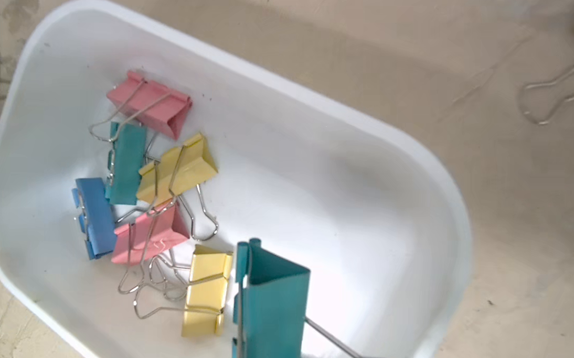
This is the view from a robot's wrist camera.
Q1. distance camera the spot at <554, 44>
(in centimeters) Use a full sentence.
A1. From the viewpoint of this photo, the spot at <554, 44> is 19.8 cm away.

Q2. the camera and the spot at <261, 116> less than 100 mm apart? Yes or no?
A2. No.

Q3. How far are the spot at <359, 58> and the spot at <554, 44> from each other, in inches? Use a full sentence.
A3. Measured in 3D, the distance from the spot at <359, 58> to the spot at <554, 44> is 3.6 in.

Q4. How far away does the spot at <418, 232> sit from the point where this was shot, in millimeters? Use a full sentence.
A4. The spot at <418, 232> sits 201 mm from the camera.

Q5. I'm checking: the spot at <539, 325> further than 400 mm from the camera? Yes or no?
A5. No.

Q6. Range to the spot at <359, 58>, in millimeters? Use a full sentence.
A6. The spot at <359, 58> lies at roughly 215 mm from the camera.

